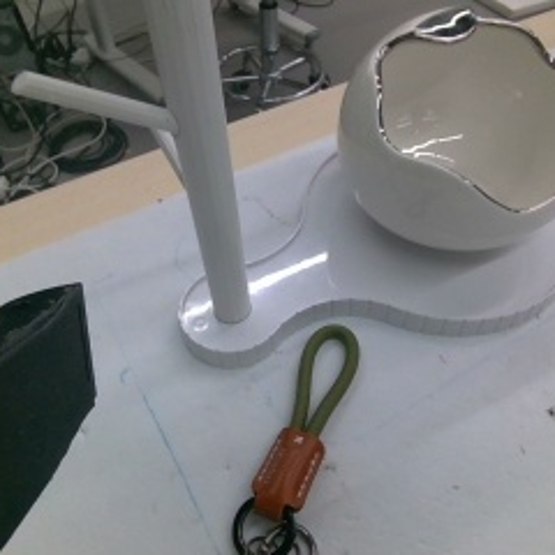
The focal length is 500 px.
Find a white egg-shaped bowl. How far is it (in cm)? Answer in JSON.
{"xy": [468, 121], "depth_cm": 30.9}
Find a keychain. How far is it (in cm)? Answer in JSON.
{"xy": [292, 465], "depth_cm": 22.1}
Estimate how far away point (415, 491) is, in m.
0.23
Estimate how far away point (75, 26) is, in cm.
181.1
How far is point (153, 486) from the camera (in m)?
0.23
